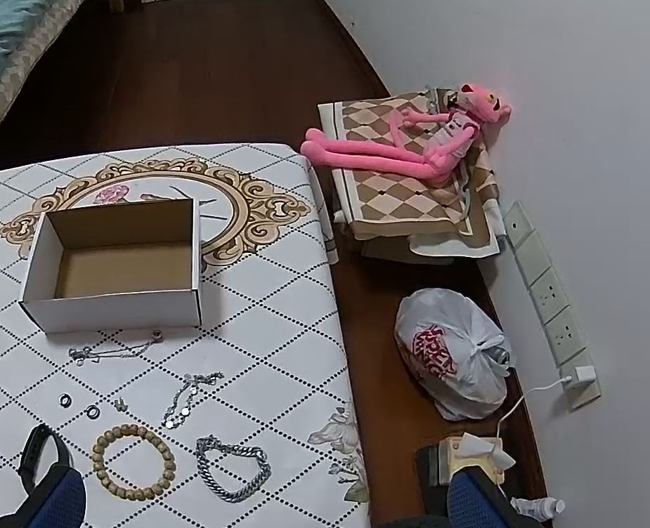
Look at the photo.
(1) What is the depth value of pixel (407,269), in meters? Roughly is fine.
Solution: 1.10
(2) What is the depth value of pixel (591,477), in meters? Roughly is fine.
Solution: 0.63
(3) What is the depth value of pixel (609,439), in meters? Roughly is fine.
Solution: 0.60
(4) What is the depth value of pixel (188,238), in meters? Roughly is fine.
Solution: 0.49
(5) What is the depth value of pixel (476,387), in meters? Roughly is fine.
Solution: 0.80
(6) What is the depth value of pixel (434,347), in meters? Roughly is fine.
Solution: 0.78
